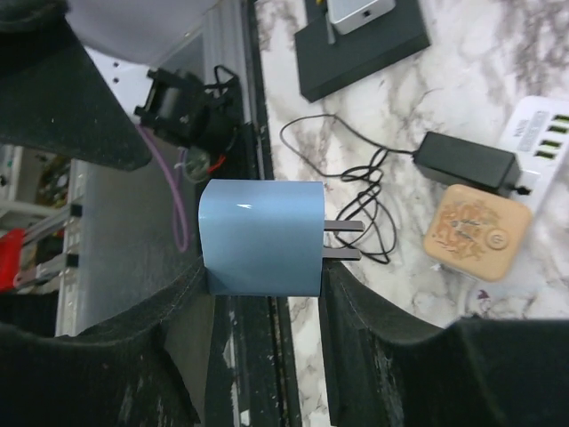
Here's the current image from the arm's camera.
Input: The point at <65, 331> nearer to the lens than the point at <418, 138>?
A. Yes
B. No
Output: B. No
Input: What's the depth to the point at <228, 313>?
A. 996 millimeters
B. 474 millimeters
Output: B. 474 millimeters
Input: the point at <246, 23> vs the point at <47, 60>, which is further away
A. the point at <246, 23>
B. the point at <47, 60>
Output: A. the point at <246, 23>
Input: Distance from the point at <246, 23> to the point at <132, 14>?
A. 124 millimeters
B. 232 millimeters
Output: B. 232 millimeters
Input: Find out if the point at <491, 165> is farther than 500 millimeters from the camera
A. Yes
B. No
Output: B. No
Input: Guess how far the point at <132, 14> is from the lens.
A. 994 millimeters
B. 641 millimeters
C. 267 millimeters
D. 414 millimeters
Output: B. 641 millimeters
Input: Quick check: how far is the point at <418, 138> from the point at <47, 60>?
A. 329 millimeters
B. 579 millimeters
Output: A. 329 millimeters
